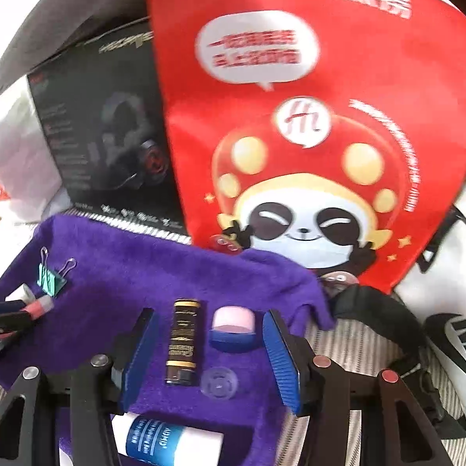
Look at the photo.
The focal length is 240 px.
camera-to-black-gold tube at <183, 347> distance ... 184 millimeters
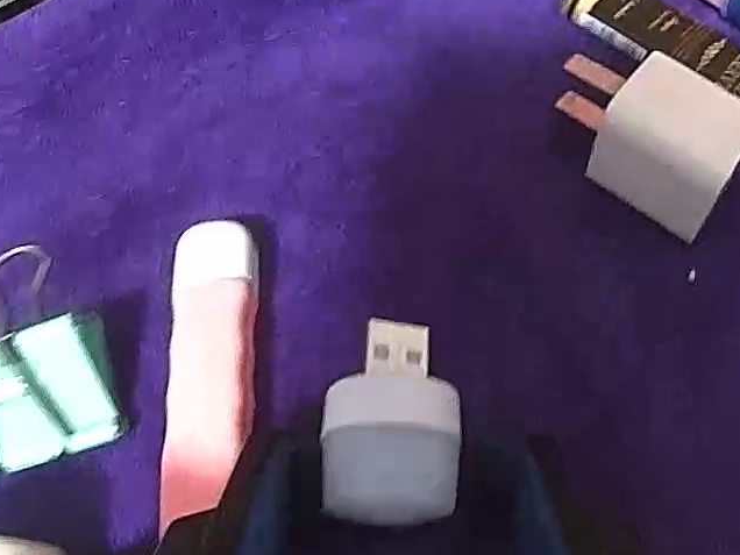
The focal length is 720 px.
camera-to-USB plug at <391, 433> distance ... 111 millimeters
